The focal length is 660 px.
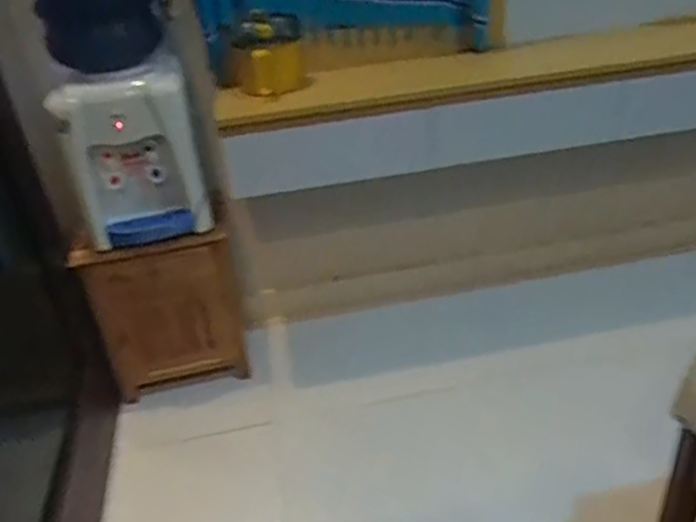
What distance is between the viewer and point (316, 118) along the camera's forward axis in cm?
192.2

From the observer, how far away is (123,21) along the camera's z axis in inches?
62.65

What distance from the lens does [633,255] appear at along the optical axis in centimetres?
224.5

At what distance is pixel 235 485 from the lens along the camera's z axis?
1573 millimetres

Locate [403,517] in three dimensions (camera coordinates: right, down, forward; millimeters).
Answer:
(130, 606, 1559)

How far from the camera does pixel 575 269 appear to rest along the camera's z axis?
7.426 ft

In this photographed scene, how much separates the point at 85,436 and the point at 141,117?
2.604ft

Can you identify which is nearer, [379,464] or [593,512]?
[593,512]

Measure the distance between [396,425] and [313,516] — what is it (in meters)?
0.300

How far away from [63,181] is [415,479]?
1.128 m

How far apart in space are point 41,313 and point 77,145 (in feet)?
1.488

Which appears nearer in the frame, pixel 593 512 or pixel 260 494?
pixel 593 512

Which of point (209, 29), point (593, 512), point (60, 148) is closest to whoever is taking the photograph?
point (593, 512)

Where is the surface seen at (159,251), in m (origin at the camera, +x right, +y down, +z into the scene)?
(-0.489, -0.025, 1.714)

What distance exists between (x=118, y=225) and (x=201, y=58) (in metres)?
0.518

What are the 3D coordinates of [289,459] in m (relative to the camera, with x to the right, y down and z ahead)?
(-0.141, 0.478, 1.587)

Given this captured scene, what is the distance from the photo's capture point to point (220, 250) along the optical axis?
1732mm

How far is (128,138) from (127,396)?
0.708 metres

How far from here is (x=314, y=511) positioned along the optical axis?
61.15 inches

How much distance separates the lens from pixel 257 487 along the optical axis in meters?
1.562

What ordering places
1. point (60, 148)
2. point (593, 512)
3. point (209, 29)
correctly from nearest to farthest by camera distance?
1. point (593, 512)
2. point (60, 148)
3. point (209, 29)

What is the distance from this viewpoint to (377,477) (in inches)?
63.44
